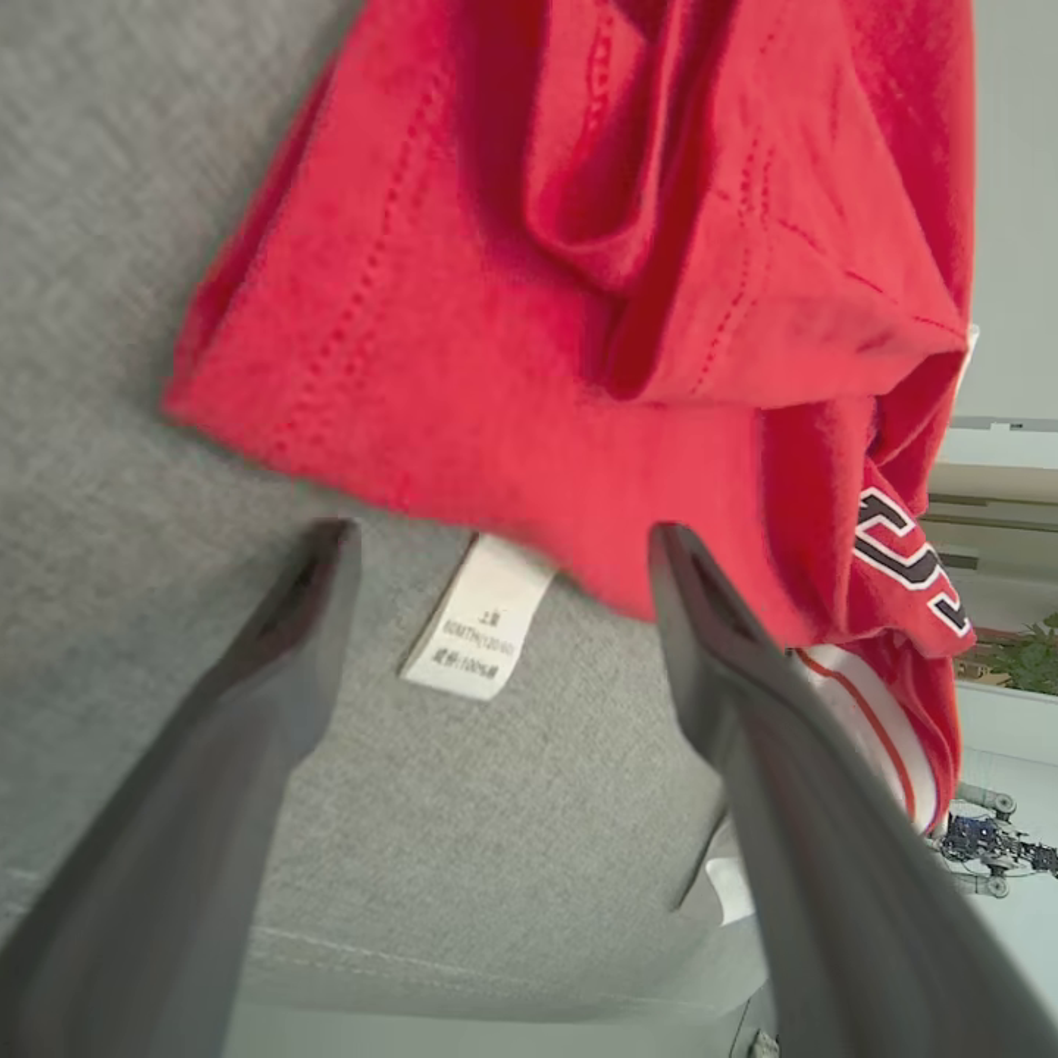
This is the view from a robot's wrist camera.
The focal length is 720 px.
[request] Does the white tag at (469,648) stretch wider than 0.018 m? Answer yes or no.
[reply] yes
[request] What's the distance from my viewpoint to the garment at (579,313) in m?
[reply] 0.112 m
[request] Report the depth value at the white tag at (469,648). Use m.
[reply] 0.126 m
